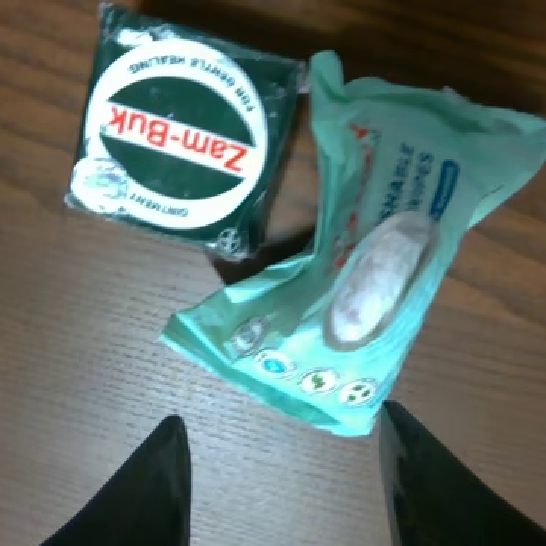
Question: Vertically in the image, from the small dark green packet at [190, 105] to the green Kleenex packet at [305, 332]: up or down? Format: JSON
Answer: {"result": "down"}

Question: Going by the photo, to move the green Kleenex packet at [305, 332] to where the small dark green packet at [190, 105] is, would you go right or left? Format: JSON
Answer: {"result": "left"}

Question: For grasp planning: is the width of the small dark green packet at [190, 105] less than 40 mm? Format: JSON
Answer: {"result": false}

